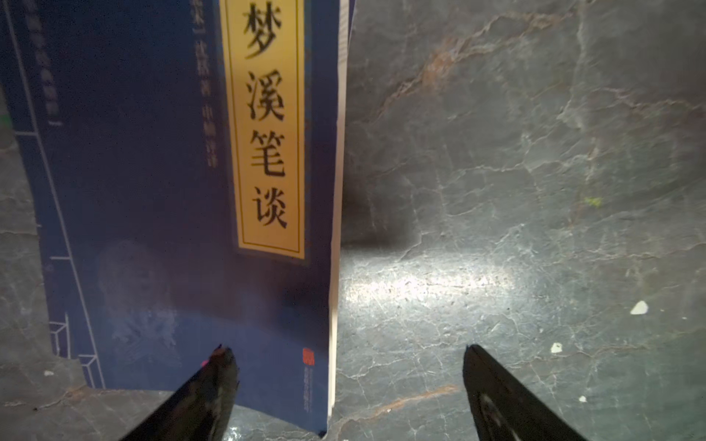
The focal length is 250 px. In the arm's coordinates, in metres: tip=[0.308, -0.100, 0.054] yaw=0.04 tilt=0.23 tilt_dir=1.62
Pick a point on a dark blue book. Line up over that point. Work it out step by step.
Dark blue book: pixel (152, 183)
Going straight down, the gripper lands at: (350, 295)
Offset right in the image ≈ -0.084 m
Offset up in the image ≈ 0.060 m
Image right, in the arm's axes = (cos(yaw), sin(yaw)) = (cos(0.04), sin(0.04)) = (0.999, 0.040)
Image up, in the arm's axes = (-sin(yaw), cos(yaw)) = (-0.040, 0.999)
Move = offset right × image right + offset up × image up = -0.084 × (0.999, 0.040) + 0.060 × (-0.040, 0.999) = (-0.086, 0.057) m
Goal = tip + move = (0.308, -0.100) + (-0.086, 0.057) = (0.222, -0.043) m
Length of the move = √((-0.086)² + 0.057²) = 0.103 m
Lined up to begin with (within 0.02 m)? 0.103 ≥ 0.02, so no
